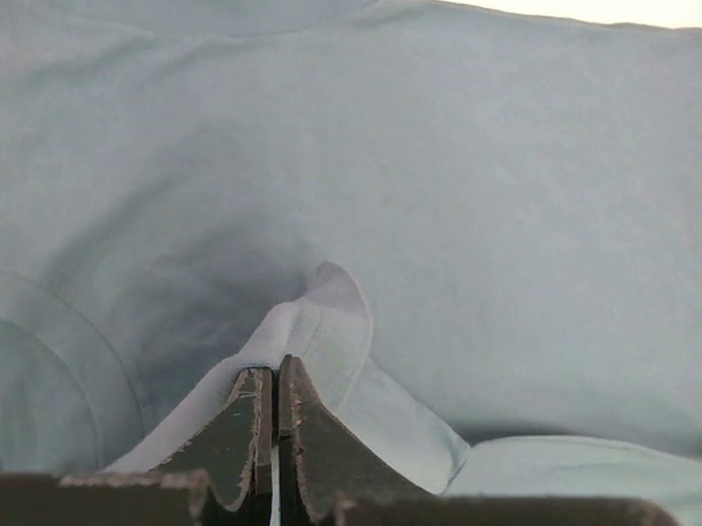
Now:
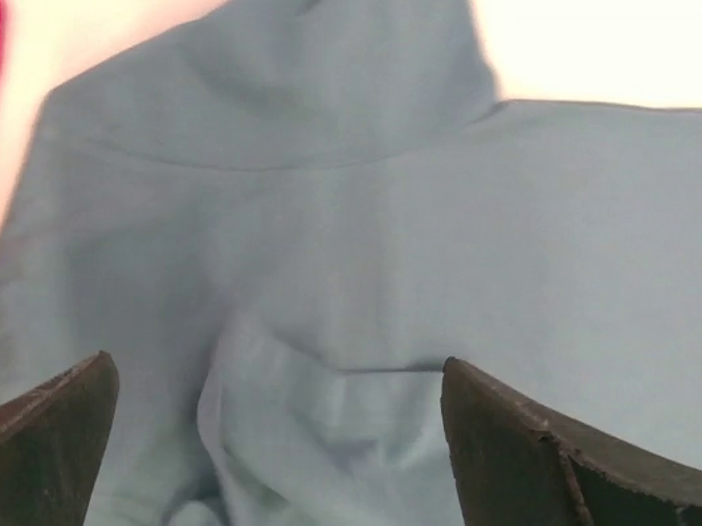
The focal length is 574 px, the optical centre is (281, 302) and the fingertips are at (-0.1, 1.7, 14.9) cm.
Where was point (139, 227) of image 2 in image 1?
[76, 67]
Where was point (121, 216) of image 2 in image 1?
[61, 58]
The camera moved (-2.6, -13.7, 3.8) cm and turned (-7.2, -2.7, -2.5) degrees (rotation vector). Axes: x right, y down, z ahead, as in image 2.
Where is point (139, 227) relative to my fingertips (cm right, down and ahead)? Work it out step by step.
Match in image 1: (76, 67)
Lens distortion: small
Without the rotation = (76, 67) rotated by (7.2, 2.7, 2.5) degrees = (107, -26)
Shift in y = -26 − 227 = -253 px
Pixels from centre = -26 − 302 = -328 px
Depth = (focal length × move down − pixels from centre × move ahead) ÷ shift = (574 × (-13.7) − (-328) × 3.8) ÷ (-253) = (-7863.8 − (-1246.4)) ÷ (-253) = -6617.4 ÷ (-253) = 26.2 cm
Right of the camera = (x − centre x) × depth ÷ focal length = (139 − 281) × 26.2 ÷ 574 = -6.5 cm
Down from the camera = (y − centre y) × depth ÷ focal length = (227 − 302) × 26.2 ÷ 574 = -3.4 cm
From the fingertips = (right, down, depth) − fingertips = (-6.5, -3.4, 26.2) − (-0.1, 1.7, 14.9) = (-6.4, -5.1, 11.3) cm
Between the fingers? no
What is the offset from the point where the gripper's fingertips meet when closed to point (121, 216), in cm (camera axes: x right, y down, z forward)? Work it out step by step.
Match in image 1: (61, 58)
Lens distortion: small
Without the rotation = (61, 58) rotated by (7.2, 2.7, 2.5) degrees = (91, -37)
Shift in y = -37 − 216 = -253 px
Pixels from centre = -37 − 302 = -339 px
Depth = (focal length × move down − pixels from centre × move ahead) ÷ shift = (574 × (-13.7) − (-339) × 3.8) ÷ (-253) = (-7863.8 − (-1288.2)) ÷ (-253) = -6575.6 ÷ (-253) = 26.0 cm
Right of the camera = (x − centre x) × depth ÷ focal length = (121 − 281) × 26.0 ÷ 574 = -7.2 cm
Down from the camera = (y − centre y) × depth ÷ focal length = (216 − 302) × 26.0 ÷ 574 = -3.9 cm
From the fingertips = (right, down, depth) − fingertips = (-7.2, -3.9, 26.0) − (-0.1, 1.7, 14.9) = (-7.1, -5.6, 11.1) cm
Between the fingers? no
